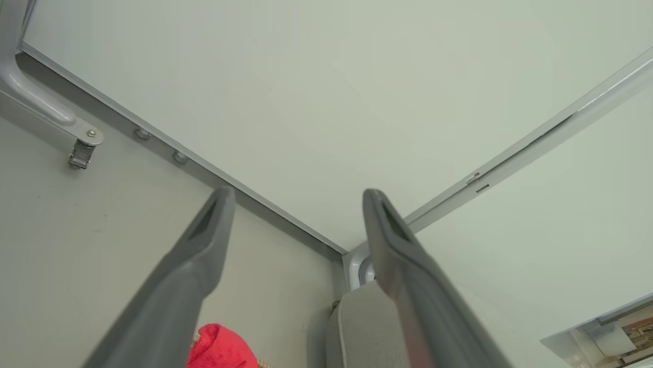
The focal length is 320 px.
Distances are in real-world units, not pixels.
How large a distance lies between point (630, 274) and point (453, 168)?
34.53 inches

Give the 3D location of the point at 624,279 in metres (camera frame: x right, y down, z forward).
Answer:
(1.058, 0.338, 1.175)

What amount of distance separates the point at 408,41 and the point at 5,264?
81.3 centimetres

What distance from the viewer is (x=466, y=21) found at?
2.180ft

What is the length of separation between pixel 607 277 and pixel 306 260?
1.07 m

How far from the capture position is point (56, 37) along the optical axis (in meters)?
0.59

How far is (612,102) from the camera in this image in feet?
2.57

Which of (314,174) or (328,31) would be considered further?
(314,174)

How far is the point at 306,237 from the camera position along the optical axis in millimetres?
1071

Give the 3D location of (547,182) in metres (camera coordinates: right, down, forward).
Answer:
(0.589, -0.003, 0.909)

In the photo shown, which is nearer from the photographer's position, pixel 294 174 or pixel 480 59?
pixel 480 59

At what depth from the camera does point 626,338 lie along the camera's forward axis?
3.16 m

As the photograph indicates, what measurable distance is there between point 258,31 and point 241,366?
0.60 m

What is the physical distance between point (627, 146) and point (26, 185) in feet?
4.43

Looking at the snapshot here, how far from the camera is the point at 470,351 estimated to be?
6.6 cm

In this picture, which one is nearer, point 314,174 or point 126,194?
point 126,194

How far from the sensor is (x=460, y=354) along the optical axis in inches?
2.58

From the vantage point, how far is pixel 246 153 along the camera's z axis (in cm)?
78.7

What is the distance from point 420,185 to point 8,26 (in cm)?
91.8

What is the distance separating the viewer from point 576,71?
74.4 centimetres

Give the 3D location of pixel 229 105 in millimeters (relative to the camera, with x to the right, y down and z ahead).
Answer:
(-219, -179, 714)
